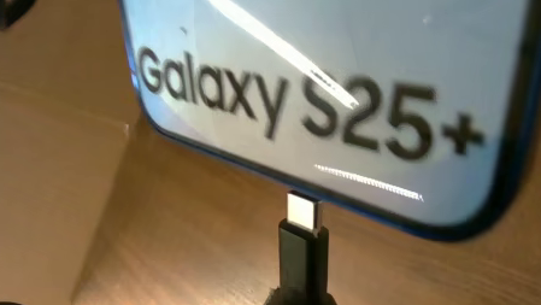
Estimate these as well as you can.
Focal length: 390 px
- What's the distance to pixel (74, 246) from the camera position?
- 90.0 centimetres
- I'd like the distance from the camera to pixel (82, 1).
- 78.2 centimetres
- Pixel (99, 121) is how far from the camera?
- 85.8 centimetres
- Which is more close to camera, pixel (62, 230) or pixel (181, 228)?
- Pixel (181, 228)
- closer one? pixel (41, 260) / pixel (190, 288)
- Pixel (190, 288)
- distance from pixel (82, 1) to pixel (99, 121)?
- 23.2 centimetres
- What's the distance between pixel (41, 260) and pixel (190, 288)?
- 45.9 centimetres
